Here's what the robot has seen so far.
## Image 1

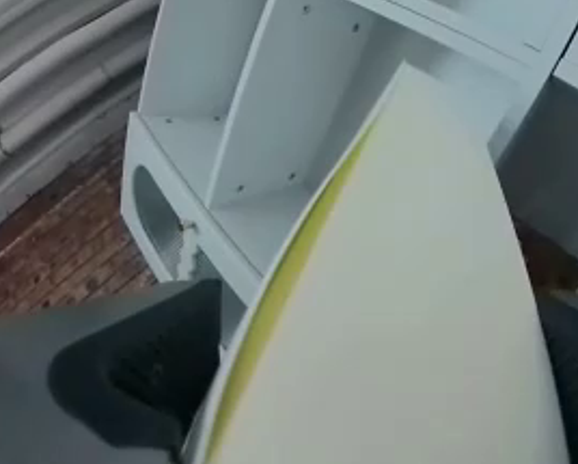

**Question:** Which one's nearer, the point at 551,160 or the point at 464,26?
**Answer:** the point at 464,26

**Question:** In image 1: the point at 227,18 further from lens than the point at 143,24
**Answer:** no

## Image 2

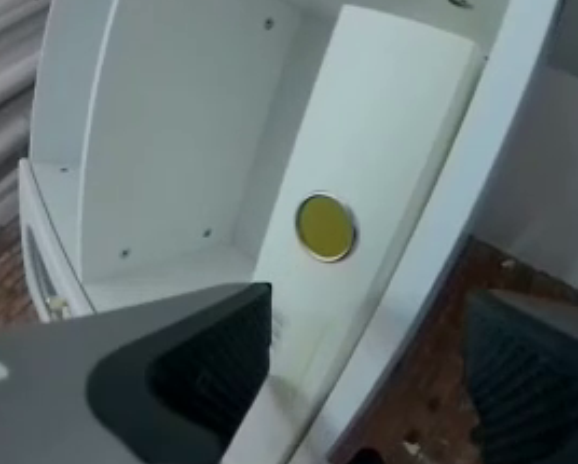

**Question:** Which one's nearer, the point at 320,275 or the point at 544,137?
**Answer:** the point at 320,275

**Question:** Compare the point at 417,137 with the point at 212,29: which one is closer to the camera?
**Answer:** the point at 417,137

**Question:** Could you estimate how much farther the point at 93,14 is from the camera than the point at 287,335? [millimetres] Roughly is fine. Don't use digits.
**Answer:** two hundred seventy-one millimetres

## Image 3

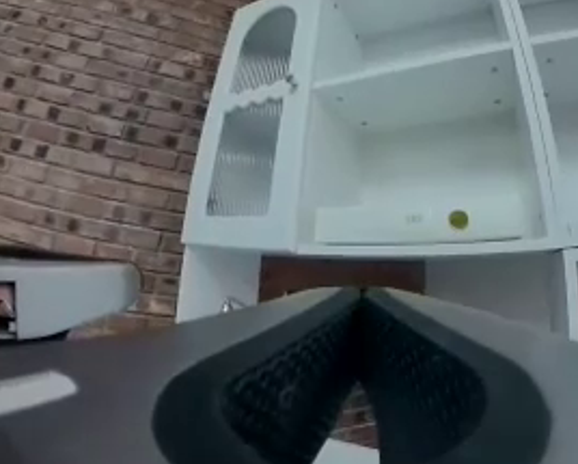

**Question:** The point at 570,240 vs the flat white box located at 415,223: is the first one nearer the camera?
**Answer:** yes

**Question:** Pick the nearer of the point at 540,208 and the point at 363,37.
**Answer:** the point at 540,208

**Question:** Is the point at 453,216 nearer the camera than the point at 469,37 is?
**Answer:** yes

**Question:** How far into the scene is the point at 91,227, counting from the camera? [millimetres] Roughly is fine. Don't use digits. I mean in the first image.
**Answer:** one thousand one hundred forty-five millimetres

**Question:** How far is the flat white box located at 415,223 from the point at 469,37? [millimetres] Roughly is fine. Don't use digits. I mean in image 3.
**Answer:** five hundred fifty millimetres

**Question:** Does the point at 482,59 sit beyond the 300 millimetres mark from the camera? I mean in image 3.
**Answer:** yes

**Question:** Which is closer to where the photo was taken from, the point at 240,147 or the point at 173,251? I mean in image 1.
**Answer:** the point at 240,147

